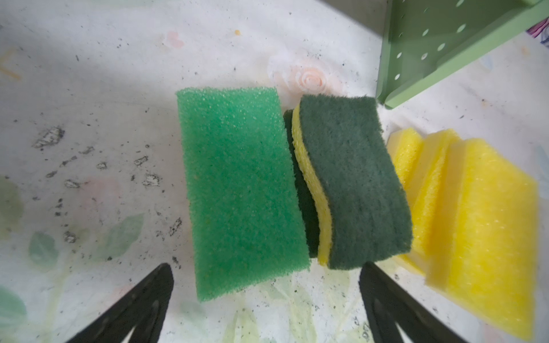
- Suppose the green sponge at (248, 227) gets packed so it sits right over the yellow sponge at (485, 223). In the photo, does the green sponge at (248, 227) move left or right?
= right
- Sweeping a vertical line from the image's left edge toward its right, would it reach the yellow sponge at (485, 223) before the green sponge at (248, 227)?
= no
